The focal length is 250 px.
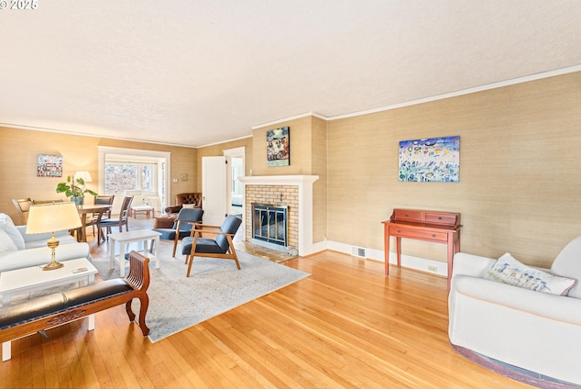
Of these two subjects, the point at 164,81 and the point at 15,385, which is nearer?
the point at 15,385

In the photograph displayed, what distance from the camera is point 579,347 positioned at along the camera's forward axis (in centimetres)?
149

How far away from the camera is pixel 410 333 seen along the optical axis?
7.35ft

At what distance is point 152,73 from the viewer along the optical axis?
2.87 meters

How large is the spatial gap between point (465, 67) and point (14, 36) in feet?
14.0

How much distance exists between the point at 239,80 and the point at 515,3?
8.36ft

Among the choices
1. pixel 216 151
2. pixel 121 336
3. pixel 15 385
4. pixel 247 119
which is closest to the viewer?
pixel 15 385

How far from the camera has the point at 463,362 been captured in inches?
74.1

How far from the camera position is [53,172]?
5.93 meters

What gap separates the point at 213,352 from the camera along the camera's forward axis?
197cm

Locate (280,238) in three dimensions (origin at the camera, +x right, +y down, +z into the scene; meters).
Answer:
(-0.19, 0.85, 4.82)

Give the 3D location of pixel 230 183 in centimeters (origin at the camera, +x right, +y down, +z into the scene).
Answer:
(-177, -31, 739)

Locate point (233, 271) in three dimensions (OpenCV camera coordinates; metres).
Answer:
(-0.85, 1.13, 3.71)

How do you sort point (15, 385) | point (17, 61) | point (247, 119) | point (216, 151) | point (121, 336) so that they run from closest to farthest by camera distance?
point (15, 385) < point (121, 336) < point (17, 61) < point (247, 119) < point (216, 151)

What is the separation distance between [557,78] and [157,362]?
188 inches

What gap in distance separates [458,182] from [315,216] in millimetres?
2294

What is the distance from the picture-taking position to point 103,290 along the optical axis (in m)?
2.00

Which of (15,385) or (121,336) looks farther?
(121,336)

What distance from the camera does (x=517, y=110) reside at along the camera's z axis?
3.04 m

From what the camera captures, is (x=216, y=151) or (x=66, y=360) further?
(x=216, y=151)

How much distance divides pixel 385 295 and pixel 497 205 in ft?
6.05

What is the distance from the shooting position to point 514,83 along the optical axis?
9.93ft

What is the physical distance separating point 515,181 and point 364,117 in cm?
227
